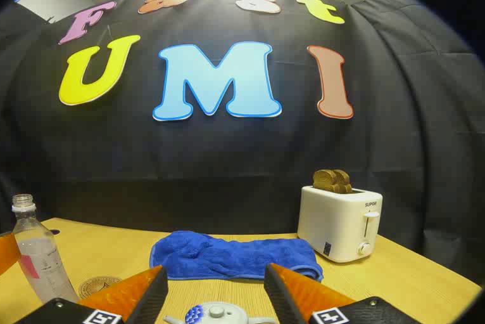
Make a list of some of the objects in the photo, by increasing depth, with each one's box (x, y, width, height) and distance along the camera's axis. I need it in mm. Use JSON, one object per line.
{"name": "white toaster", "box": [298, 186, 84, 76], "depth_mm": 269}
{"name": "blue towel", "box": [149, 231, 174, 51], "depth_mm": 298}
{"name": "blue letter M", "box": [153, 41, 129, 80], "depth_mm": 445}
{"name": "yellow letter U", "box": [59, 35, 82, 70], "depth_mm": 449}
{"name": "brown letter I", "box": [307, 46, 46, 73], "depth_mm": 455}

